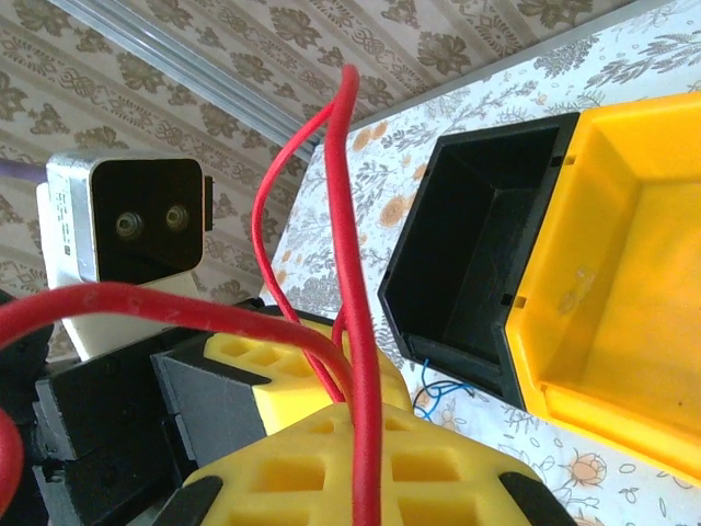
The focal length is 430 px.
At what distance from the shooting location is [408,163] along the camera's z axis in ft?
1.69

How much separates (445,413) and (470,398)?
0.086 ft

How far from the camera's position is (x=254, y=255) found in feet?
2.52

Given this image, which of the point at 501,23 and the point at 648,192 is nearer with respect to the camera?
the point at 648,192

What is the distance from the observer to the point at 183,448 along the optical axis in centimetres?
13.7

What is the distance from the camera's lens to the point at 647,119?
225 millimetres

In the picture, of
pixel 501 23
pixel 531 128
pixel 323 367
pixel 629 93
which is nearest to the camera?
pixel 323 367

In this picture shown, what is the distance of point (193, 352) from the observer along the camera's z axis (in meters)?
0.13

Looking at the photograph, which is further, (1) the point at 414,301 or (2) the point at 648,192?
(1) the point at 414,301

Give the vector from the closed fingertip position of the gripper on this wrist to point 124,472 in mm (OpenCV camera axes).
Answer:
(-70, 27, 33)

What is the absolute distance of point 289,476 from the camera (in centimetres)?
7.2

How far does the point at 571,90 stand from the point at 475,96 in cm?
11.5

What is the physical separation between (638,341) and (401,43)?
0.43 metres

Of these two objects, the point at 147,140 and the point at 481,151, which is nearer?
the point at 481,151

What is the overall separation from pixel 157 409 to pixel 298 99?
0.66m

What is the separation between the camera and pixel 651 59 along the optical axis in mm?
319

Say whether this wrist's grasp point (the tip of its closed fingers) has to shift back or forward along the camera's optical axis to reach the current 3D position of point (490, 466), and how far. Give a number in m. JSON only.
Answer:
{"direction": "back", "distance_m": 0.029}

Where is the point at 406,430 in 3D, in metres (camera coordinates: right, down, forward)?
(0.010, 0.030, 0.077)

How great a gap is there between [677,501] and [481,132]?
249 millimetres

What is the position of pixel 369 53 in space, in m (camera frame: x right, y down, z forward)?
(0.021, -0.272, 0.553)

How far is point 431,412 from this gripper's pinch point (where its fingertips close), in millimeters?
277

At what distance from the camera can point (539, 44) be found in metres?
0.44

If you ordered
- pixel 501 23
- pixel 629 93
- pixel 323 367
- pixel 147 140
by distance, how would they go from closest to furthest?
1. pixel 323 367
2. pixel 629 93
3. pixel 501 23
4. pixel 147 140

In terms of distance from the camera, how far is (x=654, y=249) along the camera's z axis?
264 millimetres

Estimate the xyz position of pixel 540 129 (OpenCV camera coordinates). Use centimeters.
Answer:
(12.0, -8.5, 27.3)

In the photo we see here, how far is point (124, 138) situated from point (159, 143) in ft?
0.16

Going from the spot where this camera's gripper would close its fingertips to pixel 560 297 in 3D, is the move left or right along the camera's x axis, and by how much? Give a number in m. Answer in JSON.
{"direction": "right", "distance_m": 0.117}
